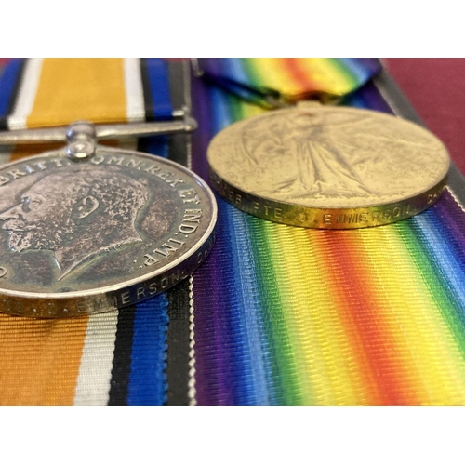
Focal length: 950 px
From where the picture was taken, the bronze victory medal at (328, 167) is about 13.9 centimetres away.
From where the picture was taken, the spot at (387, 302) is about 12.0 centimetres away.
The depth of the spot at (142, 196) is 13.2 centimetres.
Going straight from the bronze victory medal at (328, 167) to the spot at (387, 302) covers 2.7 centimetres.
